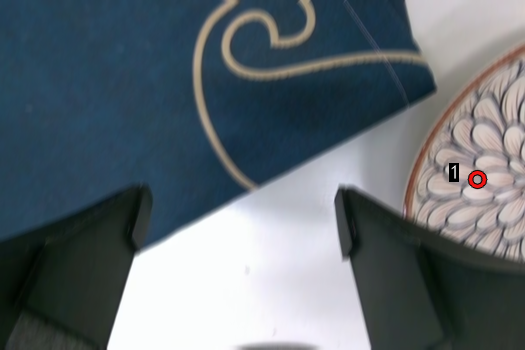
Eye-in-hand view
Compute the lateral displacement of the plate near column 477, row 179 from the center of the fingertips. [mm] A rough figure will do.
161 millimeters right
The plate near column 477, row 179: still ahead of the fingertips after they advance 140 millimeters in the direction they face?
no
